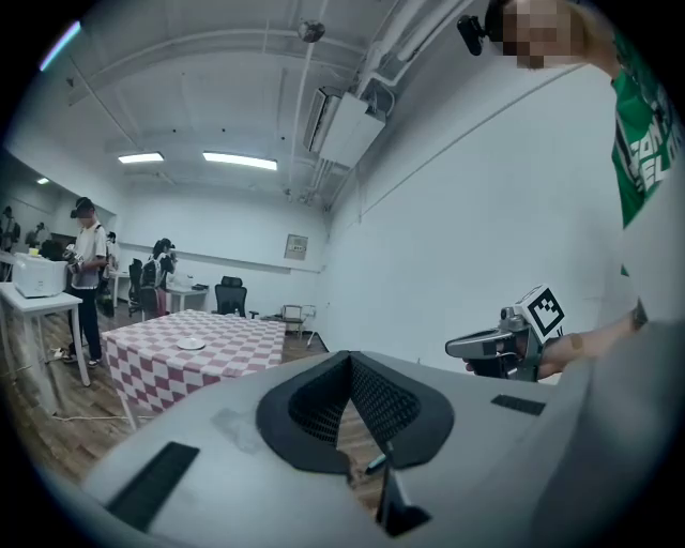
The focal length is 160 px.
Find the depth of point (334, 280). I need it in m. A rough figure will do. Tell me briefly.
Looks like 2.8 m.
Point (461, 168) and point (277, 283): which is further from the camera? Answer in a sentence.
That's point (277, 283).
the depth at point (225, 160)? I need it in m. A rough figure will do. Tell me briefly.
1.8 m from the camera.
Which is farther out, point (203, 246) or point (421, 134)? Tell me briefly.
Point (203, 246).
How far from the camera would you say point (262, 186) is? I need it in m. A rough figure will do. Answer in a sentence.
Its depth is about 3.0 m.
